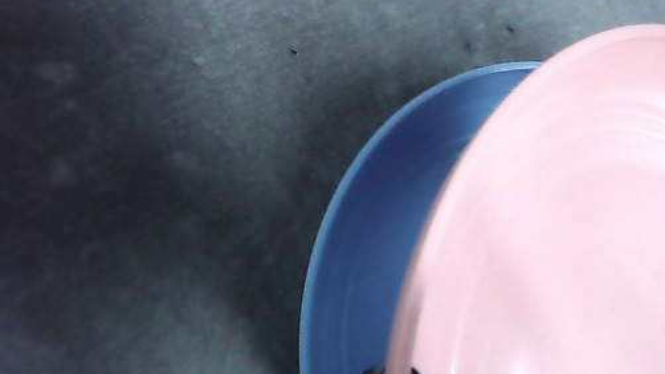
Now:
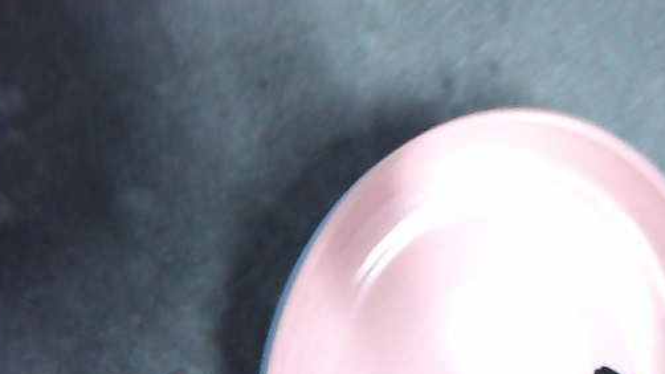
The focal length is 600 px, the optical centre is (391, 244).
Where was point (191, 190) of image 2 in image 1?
[231, 151]
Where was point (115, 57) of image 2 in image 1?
[156, 32]
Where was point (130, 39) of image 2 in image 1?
[169, 14]
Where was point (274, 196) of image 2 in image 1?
[309, 156]
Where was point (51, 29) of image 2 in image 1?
[97, 8]
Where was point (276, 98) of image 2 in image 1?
[305, 65]
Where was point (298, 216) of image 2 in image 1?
[333, 174]
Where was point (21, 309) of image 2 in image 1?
[82, 263]
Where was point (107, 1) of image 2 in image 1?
out of view
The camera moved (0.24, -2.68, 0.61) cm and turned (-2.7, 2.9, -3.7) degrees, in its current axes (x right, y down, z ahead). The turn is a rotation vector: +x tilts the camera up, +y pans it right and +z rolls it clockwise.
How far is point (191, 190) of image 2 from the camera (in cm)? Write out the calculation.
In image 1: (231, 151)
Lens distortion: small
With the camera's turn undone = (231, 151) rotated by (2.7, -2.9, 3.7) degrees = (204, 109)
Parallax in y = 109 − 190 = -81 px
Pixels from centre = 109 − 244 = -135 px
Depth = (focal length × move down − pixels from centre × move ahead) / parallax = (600 × (-2.68) − (-135) × 0.61) / (-81) = (-1608 − (-82.35)) / (-81) = -1525.65 / (-81) = 18.8 cm
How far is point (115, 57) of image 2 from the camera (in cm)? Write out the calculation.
In image 1: (156, 32)
Lens distortion: small
With the camera's turn undone = (156, 32) rotated by (2.7, -2.9, 3.7) degrees = (131, -22)
Parallax in y = -22 − 57 = -79 px
Pixels from centre = -22 − 244 = -266 px
Depth = (focal length × move down − pixels from centre × move ahead) / parallax = (600 × (-2.68) − (-266) × 0.61) / (-79) = (-1608 − (-162.26)) / (-79) = -1445.74 / (-79) = 18.3 cm
